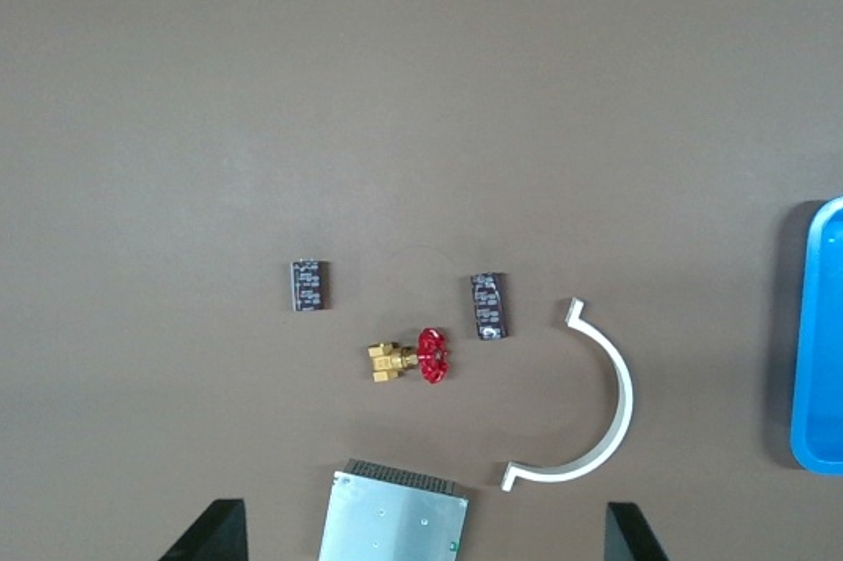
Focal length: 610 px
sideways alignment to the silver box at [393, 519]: left by 5.7 cm
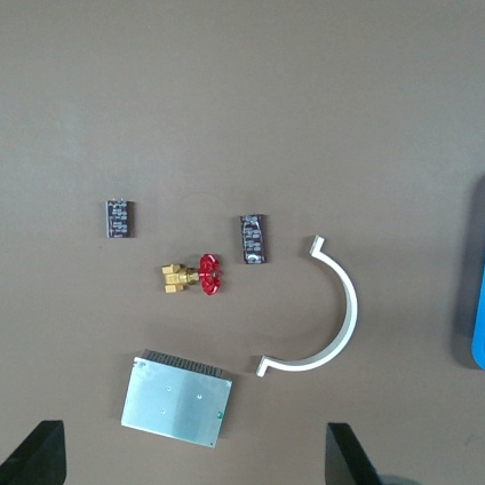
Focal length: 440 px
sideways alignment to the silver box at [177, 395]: left by 4.9 cm
